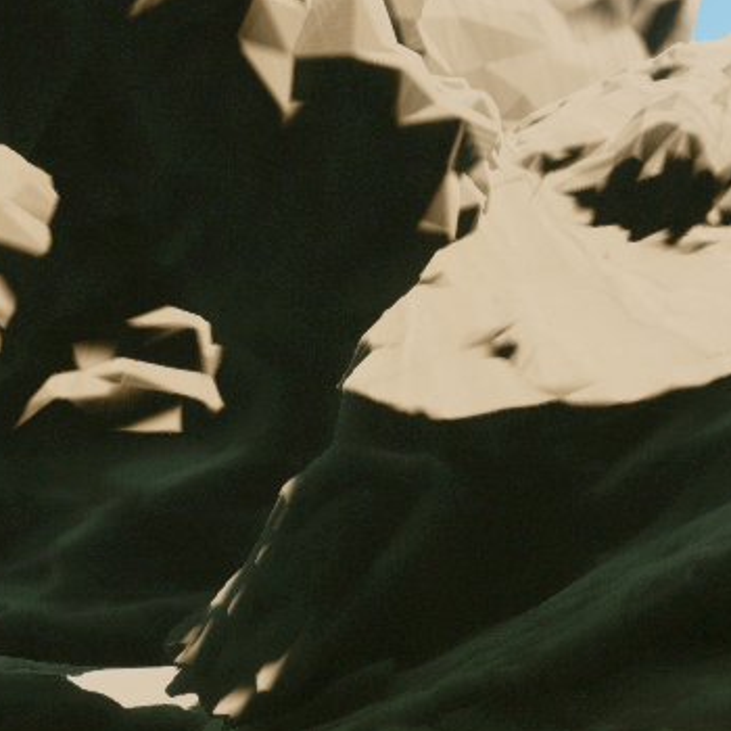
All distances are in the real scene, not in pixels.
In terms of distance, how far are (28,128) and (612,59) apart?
64.5 feet

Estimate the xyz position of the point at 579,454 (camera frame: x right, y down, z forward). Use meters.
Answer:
(2.15, 0.86, 7.45)

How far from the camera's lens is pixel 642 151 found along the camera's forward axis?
13.3m

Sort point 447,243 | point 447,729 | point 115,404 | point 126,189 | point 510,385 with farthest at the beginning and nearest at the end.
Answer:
1. point 447,729
2. point 447,243
3. point 126,189
4. point 115,404
5. point 510,385

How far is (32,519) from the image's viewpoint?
11624mm

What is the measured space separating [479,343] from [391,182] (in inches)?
171

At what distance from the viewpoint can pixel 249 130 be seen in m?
11.1

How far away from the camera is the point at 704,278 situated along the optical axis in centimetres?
977

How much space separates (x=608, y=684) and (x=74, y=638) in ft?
38.5

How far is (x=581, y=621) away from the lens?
552 inches

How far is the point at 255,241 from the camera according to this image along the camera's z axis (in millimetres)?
12066

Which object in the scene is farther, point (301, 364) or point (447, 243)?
point (301, 364)

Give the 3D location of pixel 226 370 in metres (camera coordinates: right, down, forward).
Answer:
(-2.44, 0.06, 11.43)

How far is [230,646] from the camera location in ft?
31.7

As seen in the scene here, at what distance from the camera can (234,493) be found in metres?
13.3

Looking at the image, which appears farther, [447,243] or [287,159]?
[447,243]

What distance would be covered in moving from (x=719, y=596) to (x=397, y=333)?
33.4 feet

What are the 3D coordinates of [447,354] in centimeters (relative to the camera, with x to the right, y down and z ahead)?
(105, -20, 924)

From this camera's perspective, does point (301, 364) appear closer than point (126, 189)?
No

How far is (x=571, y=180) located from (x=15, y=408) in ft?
38.0

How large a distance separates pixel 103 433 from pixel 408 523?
5.05 meters

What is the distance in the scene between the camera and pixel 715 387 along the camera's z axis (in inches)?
284

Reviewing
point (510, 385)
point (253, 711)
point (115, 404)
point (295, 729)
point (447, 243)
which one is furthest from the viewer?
point (447, 243)
